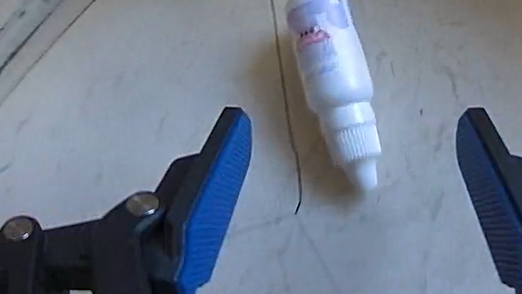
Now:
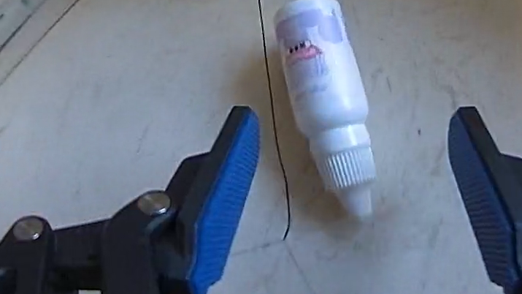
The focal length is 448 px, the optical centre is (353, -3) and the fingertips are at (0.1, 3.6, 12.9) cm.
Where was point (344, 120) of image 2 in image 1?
[351, 98]
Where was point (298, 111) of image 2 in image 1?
[308, 91]
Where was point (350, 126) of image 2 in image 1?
[356, 104]
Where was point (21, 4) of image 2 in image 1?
[42, 2]
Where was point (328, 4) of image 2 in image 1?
out of view
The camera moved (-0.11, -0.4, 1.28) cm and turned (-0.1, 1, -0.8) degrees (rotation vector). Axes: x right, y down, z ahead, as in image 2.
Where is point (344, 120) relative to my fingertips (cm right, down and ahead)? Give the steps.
In image 1: (351, 98)
Lens distortion: small
With the camera's turn undone = (351, 98) rotated by (0.1, -1, 0.8) degrees = (342, 97)
Shift in y = 97 - 120 = -23 px
Pixels from centre = 97 - (-3) = 100 px
Depth = (focal length · move down - pixels from centre · move ahead) / shift = (448 · (-0.4) - 100 · 1.28) / (-23) = (-179.2 - 128) / (-23) = -307.2 / (-23) = 13.4 cm
Right of the camera ≈ -0.3 cm
Down from the camera ≈ 3.8 cm
Offset = (right, down, depth) - fingertips = (-0.3, 3.8, 13.4) - (0.1, 3.6, 12.9) = (-0.4, 0.2, 0.5) cm
Between the fingers? yes
